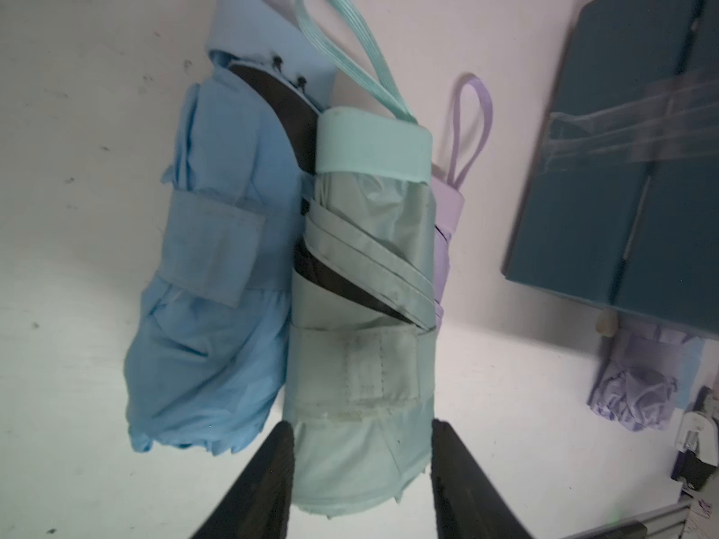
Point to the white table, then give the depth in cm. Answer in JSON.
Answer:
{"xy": [35, 326], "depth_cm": 13.2}

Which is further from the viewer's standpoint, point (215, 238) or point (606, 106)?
point (606, 106)

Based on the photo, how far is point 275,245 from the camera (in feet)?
0.41

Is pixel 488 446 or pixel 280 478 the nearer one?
pixel 280 478

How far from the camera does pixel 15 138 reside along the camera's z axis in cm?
12.0

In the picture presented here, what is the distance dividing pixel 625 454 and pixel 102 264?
59.8 centimetres

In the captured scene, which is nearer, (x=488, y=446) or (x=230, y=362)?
(x=230, y=362)

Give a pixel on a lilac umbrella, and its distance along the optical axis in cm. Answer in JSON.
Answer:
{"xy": [445, 224], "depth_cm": 17.7}

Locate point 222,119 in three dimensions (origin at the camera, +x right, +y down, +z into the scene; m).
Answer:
(-0.049, -0.051, 0.110)

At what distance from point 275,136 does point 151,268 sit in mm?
85

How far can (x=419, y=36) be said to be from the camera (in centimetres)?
18.2

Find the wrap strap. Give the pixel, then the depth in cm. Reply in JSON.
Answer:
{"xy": [363, 368], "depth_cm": 12.0}

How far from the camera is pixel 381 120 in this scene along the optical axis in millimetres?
124

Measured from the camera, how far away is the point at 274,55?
124 millimetres

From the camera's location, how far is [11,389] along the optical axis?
132 mm

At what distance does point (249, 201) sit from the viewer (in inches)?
4.56

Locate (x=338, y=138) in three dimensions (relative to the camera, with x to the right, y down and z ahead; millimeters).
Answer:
(-8, -49, 121)

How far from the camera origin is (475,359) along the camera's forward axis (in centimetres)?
24.7

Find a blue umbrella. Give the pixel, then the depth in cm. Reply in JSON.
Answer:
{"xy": [218, 280], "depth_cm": 10.6}

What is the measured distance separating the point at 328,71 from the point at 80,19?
0.321 ft

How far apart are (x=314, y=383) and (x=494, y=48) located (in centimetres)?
23.3
